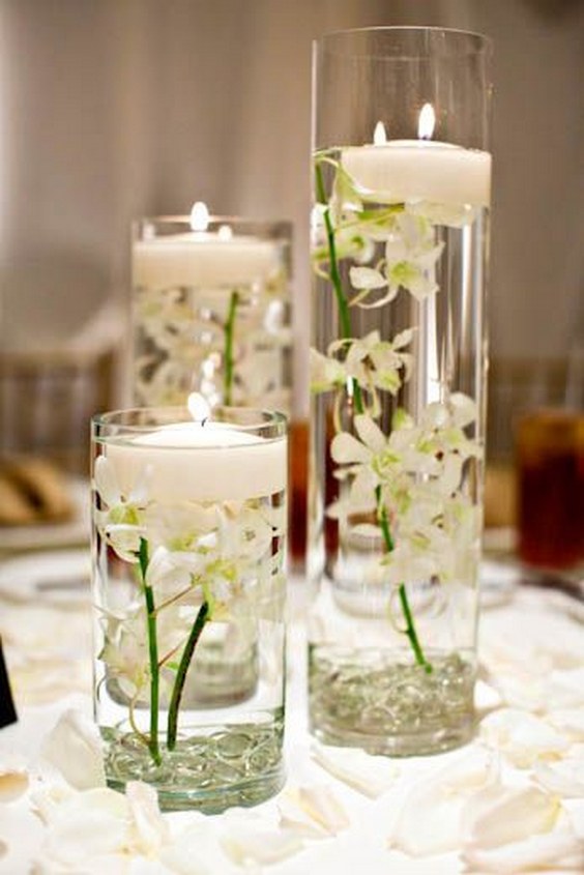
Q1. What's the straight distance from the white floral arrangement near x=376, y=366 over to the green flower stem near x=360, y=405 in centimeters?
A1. About 2.2 centimeters

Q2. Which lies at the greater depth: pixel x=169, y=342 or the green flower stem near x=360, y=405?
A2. Pixel x=169, y=342

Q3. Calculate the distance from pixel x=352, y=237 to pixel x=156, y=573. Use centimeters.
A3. About 20.4 centimeters

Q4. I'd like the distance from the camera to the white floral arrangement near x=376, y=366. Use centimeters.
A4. About 96.1 centimeters

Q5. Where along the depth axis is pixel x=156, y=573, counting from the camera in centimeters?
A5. About 85.9 centimeters

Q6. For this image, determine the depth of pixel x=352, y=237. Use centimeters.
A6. About 95.6 centimeters

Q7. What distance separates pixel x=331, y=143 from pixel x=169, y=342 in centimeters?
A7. About 21.1 centimeters

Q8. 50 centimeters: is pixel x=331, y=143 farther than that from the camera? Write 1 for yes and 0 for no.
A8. 1

